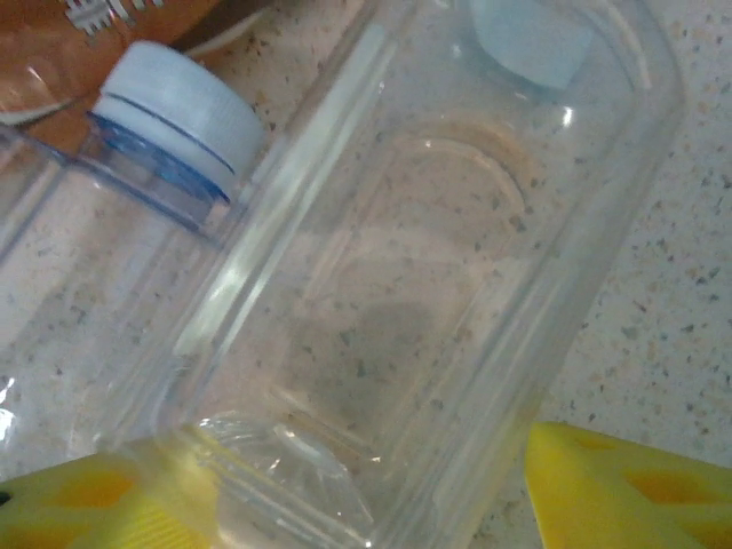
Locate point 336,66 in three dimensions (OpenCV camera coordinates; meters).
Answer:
(-0.009, -0.061, 0.129)

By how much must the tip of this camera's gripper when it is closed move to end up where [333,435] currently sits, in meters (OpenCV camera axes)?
(-0.010, 0.005, 0.020)

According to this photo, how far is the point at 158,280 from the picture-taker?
121 mm

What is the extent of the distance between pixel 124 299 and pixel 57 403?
0.104 ft

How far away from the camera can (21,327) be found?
0.121m

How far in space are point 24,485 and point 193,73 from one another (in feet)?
0.248

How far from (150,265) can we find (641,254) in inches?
5.18

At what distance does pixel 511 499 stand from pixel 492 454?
0.44 inches

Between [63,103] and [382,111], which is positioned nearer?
[63,103]

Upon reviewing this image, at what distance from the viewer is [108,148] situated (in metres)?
0.086

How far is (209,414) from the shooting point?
116 millimetres

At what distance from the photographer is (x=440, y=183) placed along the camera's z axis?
0.122 metres

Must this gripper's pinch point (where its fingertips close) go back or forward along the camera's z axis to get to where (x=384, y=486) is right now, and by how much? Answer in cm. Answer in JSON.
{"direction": "forward", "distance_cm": 1.8}

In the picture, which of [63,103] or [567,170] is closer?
[63,103]

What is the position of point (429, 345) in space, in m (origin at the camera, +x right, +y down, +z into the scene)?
(0.016, 0.017, 0.115)

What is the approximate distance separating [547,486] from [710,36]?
132 mm

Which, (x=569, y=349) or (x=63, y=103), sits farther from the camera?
(x=569, y=349)

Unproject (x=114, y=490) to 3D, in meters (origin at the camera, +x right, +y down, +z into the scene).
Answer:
(-0.040, 0.033, 0.070)

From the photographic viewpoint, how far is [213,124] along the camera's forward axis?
0.286ft

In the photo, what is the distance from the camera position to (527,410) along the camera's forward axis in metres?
0.112

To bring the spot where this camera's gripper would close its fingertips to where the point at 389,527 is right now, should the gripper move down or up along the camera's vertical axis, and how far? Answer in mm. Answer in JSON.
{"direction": "down", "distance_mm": 28}

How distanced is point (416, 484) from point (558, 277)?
0.210 ft

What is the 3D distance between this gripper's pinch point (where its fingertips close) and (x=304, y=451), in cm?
2.8

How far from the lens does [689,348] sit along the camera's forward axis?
0.370 ft

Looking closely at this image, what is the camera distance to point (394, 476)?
11.1cm
